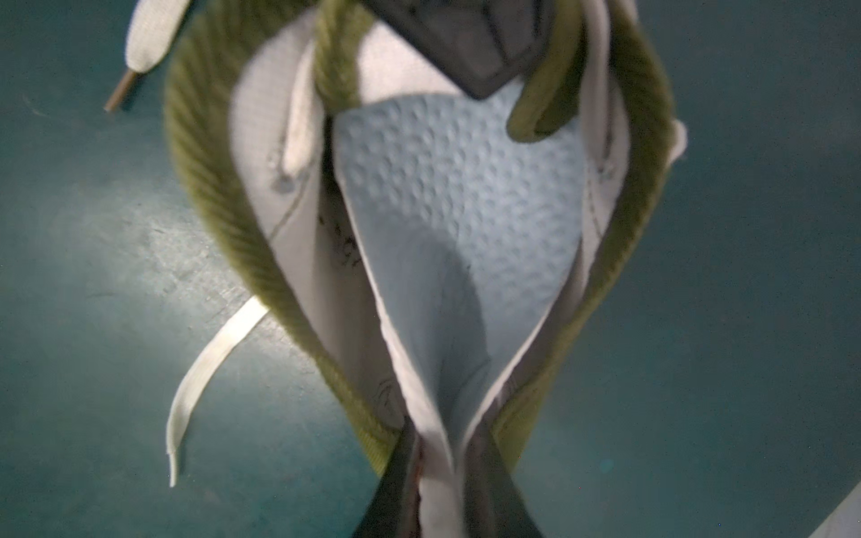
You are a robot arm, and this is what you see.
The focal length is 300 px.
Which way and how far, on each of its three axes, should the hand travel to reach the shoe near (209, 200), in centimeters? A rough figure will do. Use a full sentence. For the jaws to reach the shoe near (209, 200), they need to travel 4 cm left, 7 cm up and 1 cm back.
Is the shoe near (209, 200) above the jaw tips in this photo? Yes.
